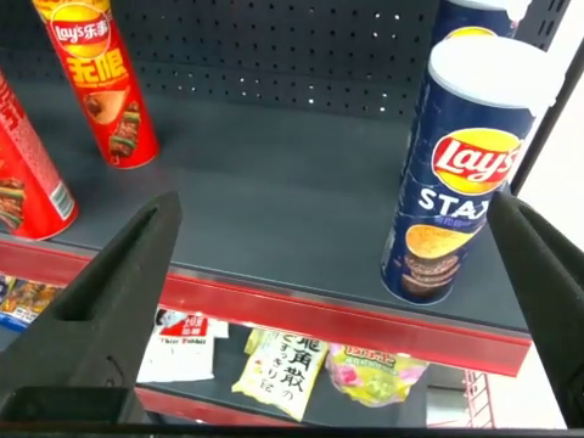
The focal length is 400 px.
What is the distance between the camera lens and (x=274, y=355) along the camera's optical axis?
72.6 cm

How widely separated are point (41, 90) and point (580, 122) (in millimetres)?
876

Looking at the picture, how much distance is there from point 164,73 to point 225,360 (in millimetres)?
504

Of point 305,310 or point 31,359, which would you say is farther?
point 305,310

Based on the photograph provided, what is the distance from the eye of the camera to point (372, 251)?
1.268ft

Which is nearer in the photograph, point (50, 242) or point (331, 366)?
point (50, 242)

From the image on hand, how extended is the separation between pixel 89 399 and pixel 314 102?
537 mm

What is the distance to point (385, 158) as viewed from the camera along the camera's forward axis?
49.1cm

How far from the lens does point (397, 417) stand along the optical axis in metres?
0.675

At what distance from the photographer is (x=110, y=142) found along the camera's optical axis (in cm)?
45.8

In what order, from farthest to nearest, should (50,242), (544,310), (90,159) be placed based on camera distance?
1. (90,159)
2. (50,242)
3. (544,310)

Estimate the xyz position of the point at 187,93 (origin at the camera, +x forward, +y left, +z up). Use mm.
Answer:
(600, 153, 186)

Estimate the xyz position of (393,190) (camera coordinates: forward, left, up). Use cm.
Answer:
(44.7, -11.4, 3.2)

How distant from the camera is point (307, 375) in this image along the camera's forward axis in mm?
708

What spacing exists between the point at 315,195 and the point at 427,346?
19.3 cm

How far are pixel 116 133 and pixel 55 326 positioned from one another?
0.416m

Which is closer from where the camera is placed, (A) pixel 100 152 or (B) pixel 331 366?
(A) pixel 100 152

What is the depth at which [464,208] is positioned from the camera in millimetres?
249

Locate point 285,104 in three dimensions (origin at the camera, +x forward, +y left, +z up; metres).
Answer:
(0.575, 0.009, 0.164)

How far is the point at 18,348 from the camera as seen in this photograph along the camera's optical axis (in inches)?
2.87

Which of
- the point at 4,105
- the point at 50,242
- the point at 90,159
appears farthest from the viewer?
the point at 90,159

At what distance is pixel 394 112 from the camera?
21.33 inches

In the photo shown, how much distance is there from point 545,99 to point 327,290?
0.734 feet
